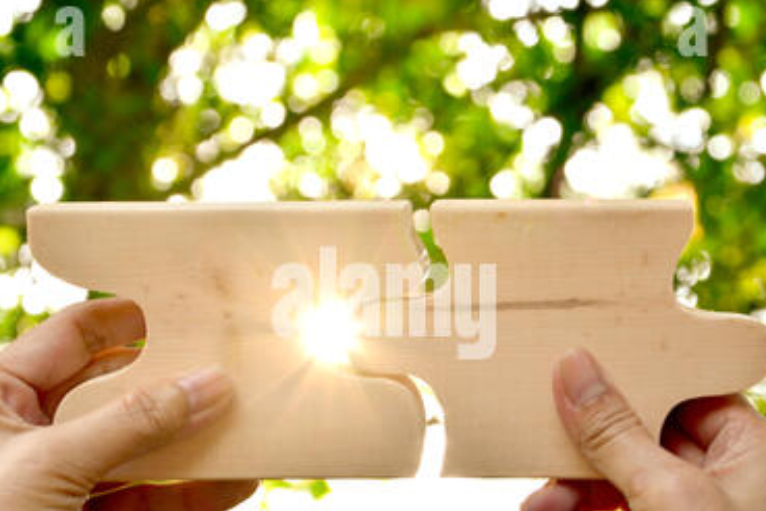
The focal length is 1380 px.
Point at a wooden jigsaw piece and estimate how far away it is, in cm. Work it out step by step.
Position in the image: (553, 316)
Edges: (353, 358), (760, 325)
Span in the image = √((760 − 353)² + (358 − 325)²) = 408 px
Actual span ≈ 13.8 cm
Distance = focal length × actual span ÷ span in the image = 1380 × 13.8 ÷ 408 = 46.7 cm
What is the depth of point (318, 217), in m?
0.46
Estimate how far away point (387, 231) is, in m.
0.46
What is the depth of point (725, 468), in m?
0.46
